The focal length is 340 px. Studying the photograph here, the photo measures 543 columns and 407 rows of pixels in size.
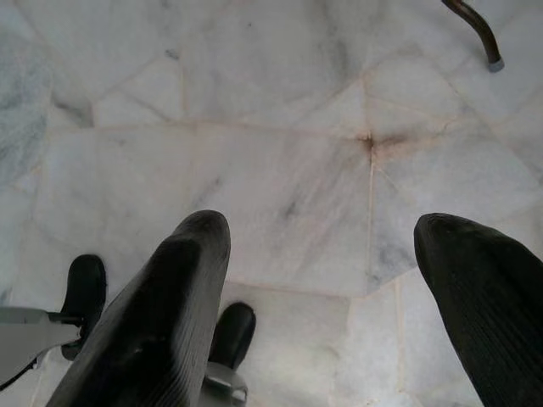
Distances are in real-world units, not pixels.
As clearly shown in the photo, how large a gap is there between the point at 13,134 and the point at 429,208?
866 mm

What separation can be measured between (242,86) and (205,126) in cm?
11.4

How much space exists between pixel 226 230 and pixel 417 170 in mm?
663

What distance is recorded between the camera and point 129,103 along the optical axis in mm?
718

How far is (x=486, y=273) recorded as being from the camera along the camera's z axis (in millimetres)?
66

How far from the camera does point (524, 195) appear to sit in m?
0.68

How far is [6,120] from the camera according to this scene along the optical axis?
721mm

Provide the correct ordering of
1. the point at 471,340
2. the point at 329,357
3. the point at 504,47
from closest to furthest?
1. the point at 471,340
2. the point at 329,357
3. the point at 504,47

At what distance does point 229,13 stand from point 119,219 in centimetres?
49.8

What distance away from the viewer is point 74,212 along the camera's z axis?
68.6cm

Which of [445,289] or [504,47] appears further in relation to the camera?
[504,47]

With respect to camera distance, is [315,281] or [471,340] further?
[315,281]

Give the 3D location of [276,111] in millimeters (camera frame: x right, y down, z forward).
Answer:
(11, -189, 706)

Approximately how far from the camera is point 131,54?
0.73 metres

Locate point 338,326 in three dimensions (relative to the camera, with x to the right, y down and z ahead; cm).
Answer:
(12.7, 23.2, 64.2)

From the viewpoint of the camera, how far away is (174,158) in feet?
2.29

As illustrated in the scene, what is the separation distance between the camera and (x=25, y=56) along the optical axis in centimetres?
74.2

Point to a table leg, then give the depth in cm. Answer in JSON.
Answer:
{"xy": [486, 35], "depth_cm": 64.3}
